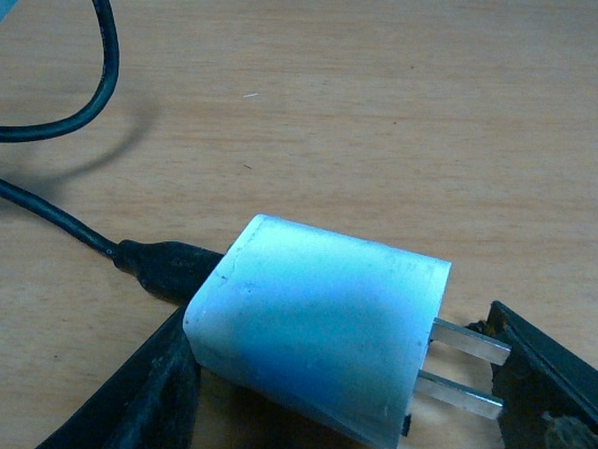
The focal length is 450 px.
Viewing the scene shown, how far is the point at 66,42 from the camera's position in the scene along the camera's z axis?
207 millimetres

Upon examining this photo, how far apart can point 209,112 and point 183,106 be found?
0.01 m

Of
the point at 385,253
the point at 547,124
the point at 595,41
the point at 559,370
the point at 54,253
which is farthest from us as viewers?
the point at 595,41

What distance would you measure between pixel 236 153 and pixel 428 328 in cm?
9.9

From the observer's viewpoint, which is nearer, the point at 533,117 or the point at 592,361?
the point at 592,361

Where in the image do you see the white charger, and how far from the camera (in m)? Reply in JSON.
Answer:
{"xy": [316, 328], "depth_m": 0.085}

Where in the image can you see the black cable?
(45, 213)

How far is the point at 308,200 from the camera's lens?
0.15 meters

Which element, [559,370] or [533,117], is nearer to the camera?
[559,370]

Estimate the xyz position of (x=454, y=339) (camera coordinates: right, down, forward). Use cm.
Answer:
(3.2, 2.4, 9.4)

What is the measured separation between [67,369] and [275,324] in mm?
55

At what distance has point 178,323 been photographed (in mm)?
87

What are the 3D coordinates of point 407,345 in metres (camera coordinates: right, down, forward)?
(0.020, 0.023, 0.083)

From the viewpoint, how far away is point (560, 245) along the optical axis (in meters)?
0.14

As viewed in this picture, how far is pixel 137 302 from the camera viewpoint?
116 millimetres

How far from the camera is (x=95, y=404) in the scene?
0.230ft

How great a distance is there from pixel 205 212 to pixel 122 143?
0.152ft

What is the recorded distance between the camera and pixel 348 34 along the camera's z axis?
23.7 centimetres

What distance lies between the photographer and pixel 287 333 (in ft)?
0.28
